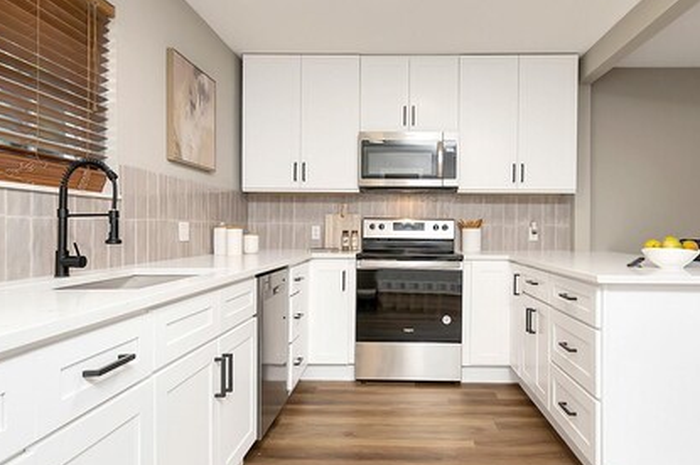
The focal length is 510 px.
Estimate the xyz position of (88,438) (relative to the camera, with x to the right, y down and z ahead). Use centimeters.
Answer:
(-53, 42, 111)

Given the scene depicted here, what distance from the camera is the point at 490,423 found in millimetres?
2789

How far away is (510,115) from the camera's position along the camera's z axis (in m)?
3.73

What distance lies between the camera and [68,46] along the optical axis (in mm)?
1920

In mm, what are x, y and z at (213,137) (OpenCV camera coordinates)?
(-881, -631, 3355)

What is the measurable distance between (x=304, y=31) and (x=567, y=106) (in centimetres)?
201

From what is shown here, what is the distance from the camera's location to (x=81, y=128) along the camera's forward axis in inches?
79.3

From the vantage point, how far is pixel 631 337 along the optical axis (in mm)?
1925

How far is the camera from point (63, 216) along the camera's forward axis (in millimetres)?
1690

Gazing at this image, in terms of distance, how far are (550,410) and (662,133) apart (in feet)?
9.05

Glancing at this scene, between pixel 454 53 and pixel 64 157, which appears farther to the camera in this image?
pixel 454 53

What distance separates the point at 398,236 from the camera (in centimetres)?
383

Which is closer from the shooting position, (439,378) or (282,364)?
(282,364)

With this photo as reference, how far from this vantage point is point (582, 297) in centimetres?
212

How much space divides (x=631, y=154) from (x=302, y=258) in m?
2.89

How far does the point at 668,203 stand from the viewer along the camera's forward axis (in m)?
4.05

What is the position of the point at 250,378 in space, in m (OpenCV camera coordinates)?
(-0.42, 0.63, 2.30)

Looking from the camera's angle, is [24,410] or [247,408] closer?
[24,410]

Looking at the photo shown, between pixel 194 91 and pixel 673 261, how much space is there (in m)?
2.65

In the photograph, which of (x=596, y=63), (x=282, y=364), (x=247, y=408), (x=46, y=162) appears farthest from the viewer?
(x=596, y=63)

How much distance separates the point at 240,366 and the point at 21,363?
4.22ft

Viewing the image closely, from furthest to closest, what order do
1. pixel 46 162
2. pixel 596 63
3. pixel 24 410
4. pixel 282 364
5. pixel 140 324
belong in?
pixel 596 63
pixel 282 364
pixel 46 162
pixel 140 324
pixel 24 410

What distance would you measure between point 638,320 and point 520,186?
1.97 m
